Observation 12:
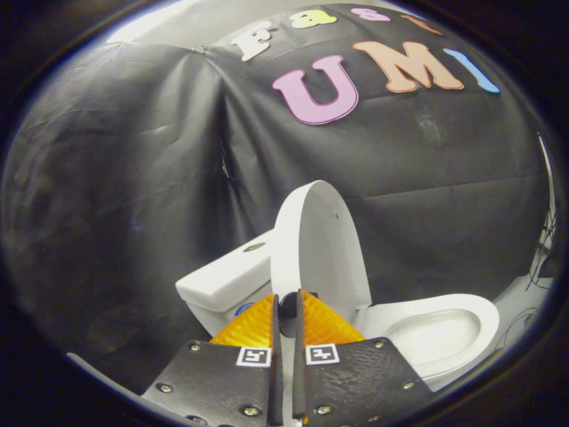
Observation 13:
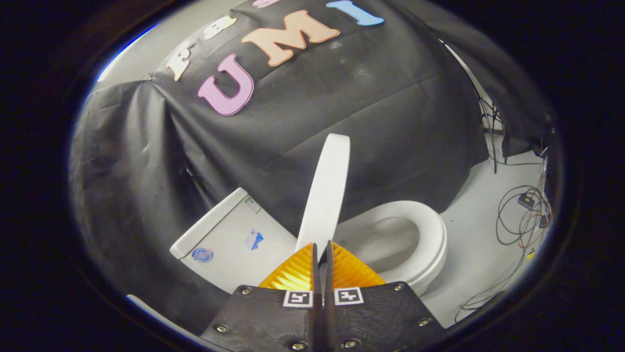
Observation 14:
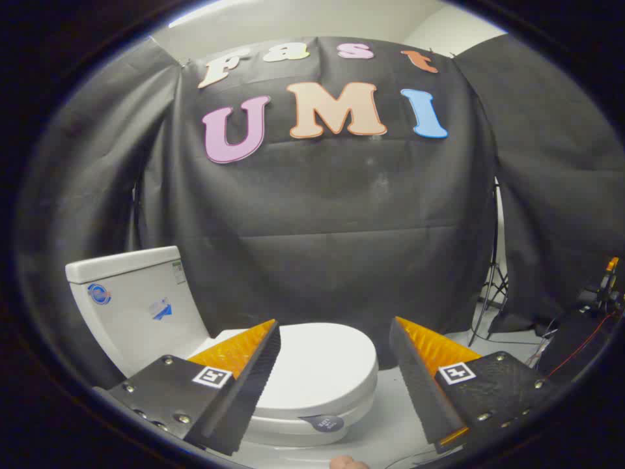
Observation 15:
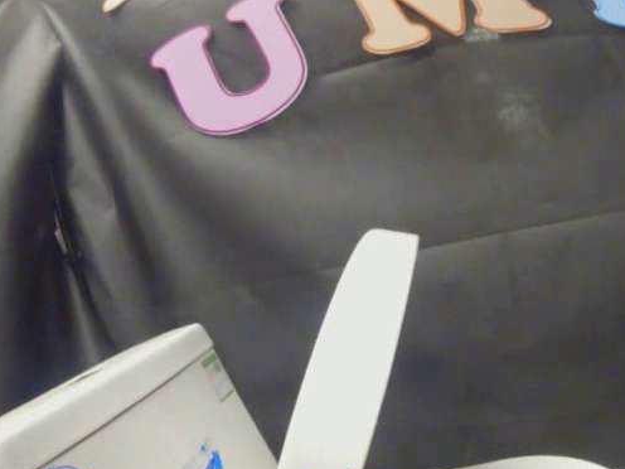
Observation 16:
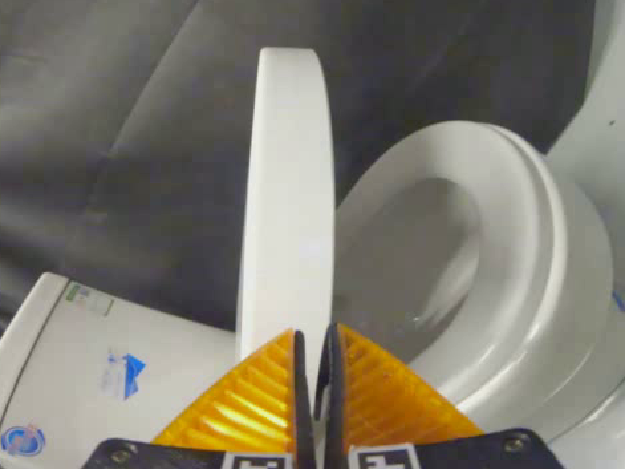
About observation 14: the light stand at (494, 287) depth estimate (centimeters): 72.3
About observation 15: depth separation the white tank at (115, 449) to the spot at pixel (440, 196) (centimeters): 37.8
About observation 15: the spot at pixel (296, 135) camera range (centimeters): 73.5
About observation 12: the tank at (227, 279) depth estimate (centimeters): 22.4
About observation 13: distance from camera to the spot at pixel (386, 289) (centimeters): 6.2
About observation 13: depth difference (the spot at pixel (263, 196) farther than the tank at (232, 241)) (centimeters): 46.9
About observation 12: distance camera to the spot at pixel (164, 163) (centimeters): 52.8
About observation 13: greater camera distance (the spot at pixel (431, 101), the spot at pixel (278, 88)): spot at pixel (278, 88)
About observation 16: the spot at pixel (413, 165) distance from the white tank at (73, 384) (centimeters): 44.0
